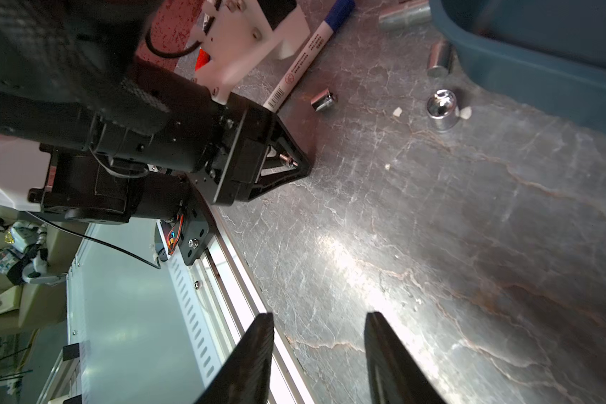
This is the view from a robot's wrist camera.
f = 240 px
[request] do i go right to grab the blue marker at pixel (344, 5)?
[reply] Yep.
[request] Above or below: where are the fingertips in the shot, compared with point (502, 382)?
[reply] Above.
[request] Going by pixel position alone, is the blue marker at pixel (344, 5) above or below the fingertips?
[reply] Above.
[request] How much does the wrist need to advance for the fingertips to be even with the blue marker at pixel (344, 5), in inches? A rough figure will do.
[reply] About 9 inches.
